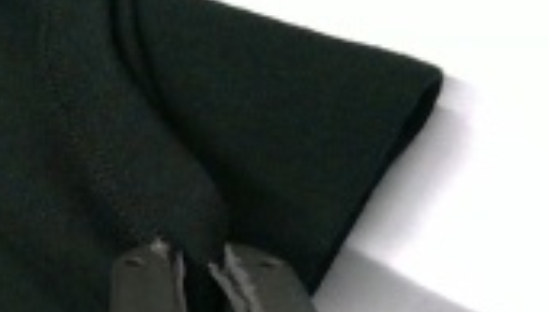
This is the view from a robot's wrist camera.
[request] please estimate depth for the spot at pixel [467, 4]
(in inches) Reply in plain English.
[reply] Relative to the camera, the spot at pixel [467, 4] sits at a depth of 5.6 inches.
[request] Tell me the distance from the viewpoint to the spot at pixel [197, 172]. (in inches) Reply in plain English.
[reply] Looking through the camera, the spot at pixel [197, 172] is about 4.5 inches away.
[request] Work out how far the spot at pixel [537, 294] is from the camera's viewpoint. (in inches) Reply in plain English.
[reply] From the lens, the spot at pixel [537, 294] is about 4.5 inches away.
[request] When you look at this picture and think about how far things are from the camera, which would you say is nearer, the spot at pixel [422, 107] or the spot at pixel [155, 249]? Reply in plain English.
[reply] The nearer to the camera, of the spot at pixel [422, 107] and the spot at pixel [155, 249], is the spot at pixel [155, 249].
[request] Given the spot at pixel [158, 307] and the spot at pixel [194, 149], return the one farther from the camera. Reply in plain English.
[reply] Out of the spot at pixel [158, 307] and the spot at pixel [194, 149], the one further from the camera is the spot at pixel [194, 149].
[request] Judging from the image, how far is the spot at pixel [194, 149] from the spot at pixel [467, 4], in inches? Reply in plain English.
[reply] The straight-line distance between the spot at pixel [194, 149] and the spot at pixel [467, 4] is 2.2 inches.
